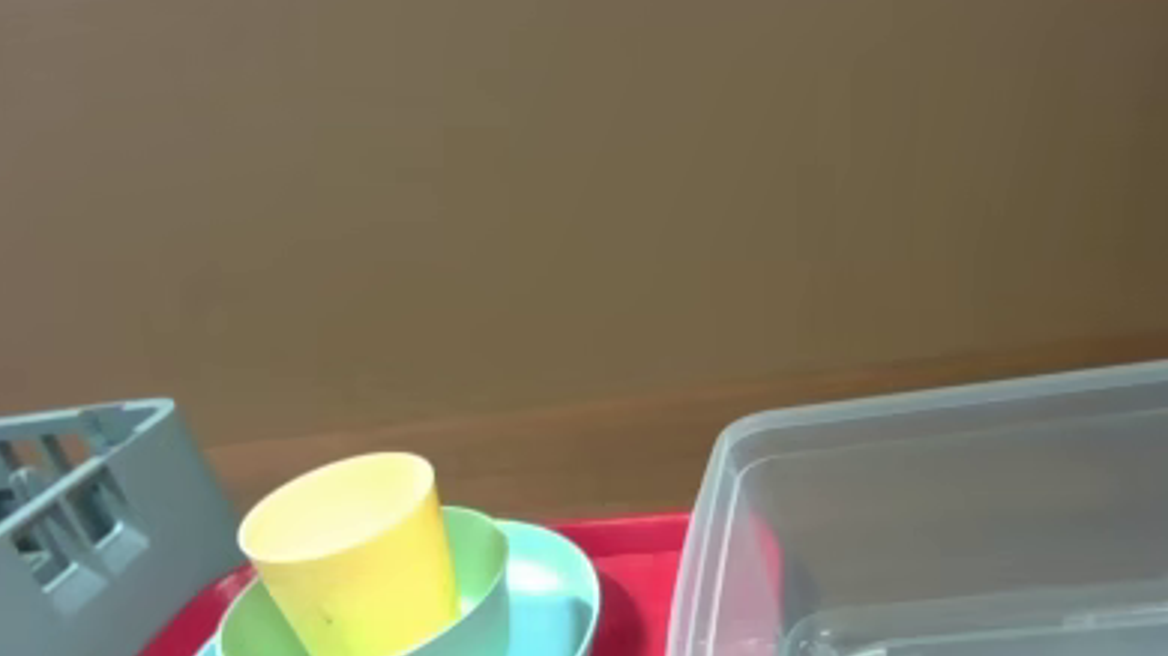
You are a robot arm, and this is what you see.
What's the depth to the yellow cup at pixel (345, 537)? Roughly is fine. 35 cm.
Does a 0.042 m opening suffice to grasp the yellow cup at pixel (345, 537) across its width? No.
